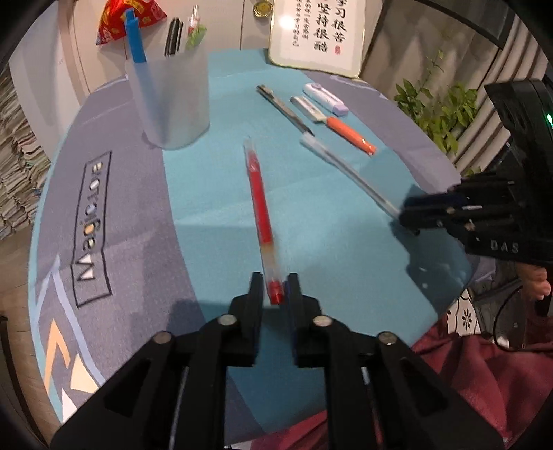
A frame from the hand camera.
**Question:** Of the surface at (216,267) and the surface at (396,70), which is a longer way from the camera? Use a full sentence.
**Answer:** Between the surface at (216,267) and the surface at (396,70), the greater distance from the camera belongs to the surface at (396,70).

**Question:** depth of the surface at (354,239)
Use a full sentence.
**Answer:** The z-distance from the camera to the surface at (354,239) is 0.157m.

**Question:** Depth check: which is nearer the camera, the surface at (409,118) or the surface at (158,190)? Use a full sentence.
**Answer:** Looking at the surface at (409,118) and the surface at (158,190), what sits nearer the lens is the surface at (158,190).

**Question:** Report the depth value at the surface at (246,85). Use a full sentence.
**Answer:** Seen from the camera, the surface at (246,85) lies at a depth of 0.260m.

**Question:** camera to the surface at (214,236) distance pls
Use a full sentence.
**Answer:** The distance from the camera to the surface at (214,236) is 0.142m.

**Question:** dist the surface at (354,239) to the surface at (158,190)? Use a full sentence.
**Answer:** The Euclidean distance from the surface at (354,239) to the surface at (158,190) measures 0.164m.

